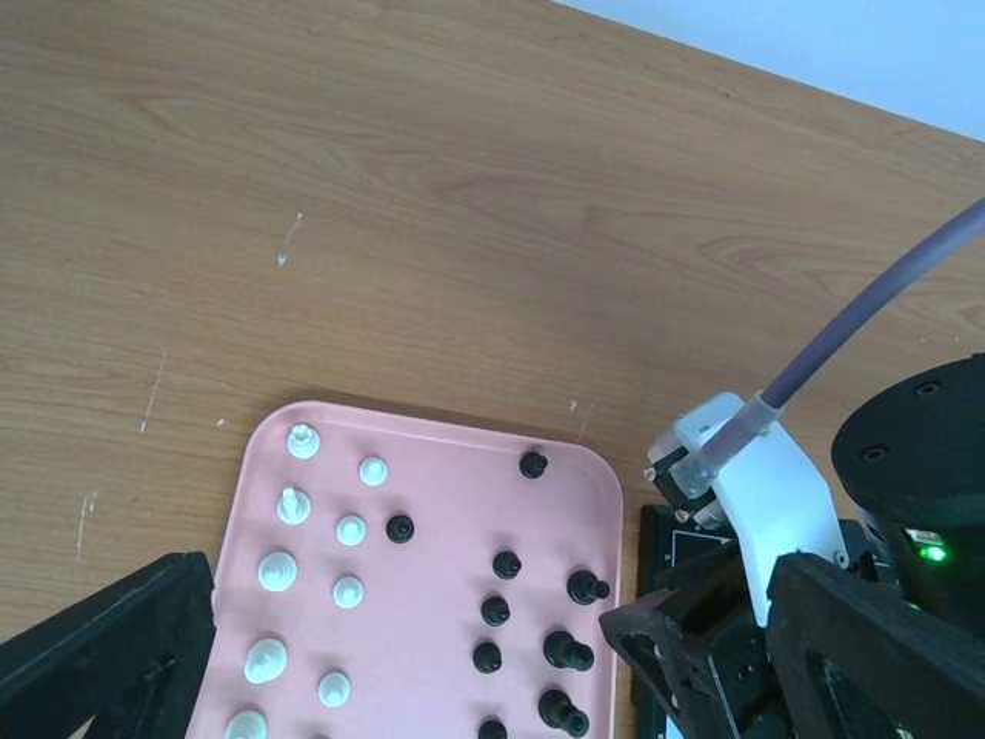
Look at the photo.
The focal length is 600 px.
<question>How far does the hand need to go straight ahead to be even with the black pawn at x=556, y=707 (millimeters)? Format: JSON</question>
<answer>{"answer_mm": 146}</answer>
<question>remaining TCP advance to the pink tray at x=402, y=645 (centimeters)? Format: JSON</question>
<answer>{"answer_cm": 15.8}</answer>
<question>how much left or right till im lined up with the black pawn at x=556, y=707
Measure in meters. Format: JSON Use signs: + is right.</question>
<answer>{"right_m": 0.036}</answer>
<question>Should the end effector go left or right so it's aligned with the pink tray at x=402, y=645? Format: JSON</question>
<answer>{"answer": "left"}</answer>
